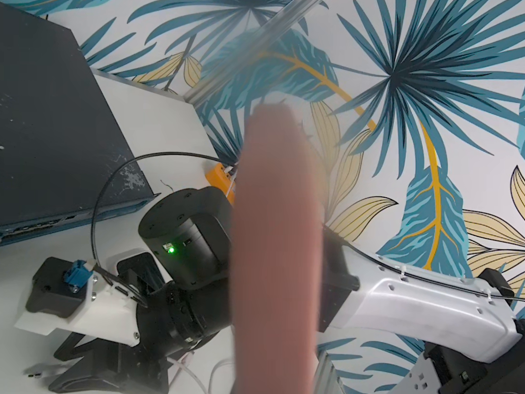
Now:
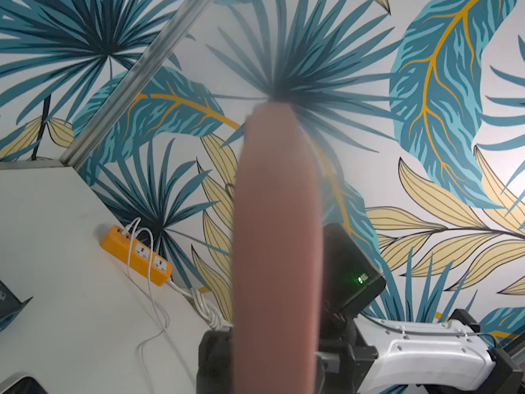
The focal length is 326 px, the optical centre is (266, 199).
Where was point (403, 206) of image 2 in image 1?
[506, 217]
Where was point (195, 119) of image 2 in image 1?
[309, 85]
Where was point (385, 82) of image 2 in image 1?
[520, 83]
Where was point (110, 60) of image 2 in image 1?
[249, 13]
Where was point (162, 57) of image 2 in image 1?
[292, 20]
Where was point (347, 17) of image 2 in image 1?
[495, 7]
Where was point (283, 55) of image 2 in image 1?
[413, 36]
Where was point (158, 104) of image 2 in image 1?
[278, 63]
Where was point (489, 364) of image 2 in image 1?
moved
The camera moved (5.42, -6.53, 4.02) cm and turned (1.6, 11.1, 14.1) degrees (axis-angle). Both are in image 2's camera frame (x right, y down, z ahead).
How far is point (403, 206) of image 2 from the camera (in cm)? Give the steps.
Match in image 1: (506, 217)
Lens distortion: small
Without the rotation = (506, 217) rotated by (-1.6, -11.1, -14.1) degrees = (419, 178)
Shift in y = 178 − 206 = -28 px
Pixels from centre = 178 − 199 = -21 px
Depth = (focal length × move down − pixels from centre × move ahead) ÷ shift = (326 × (-6.53) − (-21) × 4.02) ÷ (-28) = (-2128.78 − (-84.42)) ÷ (-28) = -2044.36 ÷ (-28) = 73.0 cm
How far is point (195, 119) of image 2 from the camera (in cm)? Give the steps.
Match in image 1: (309, 85)
Lens distortion: small, but non-square pixels can throw off triangulation
Depth by eye ≈ 76.9 cm
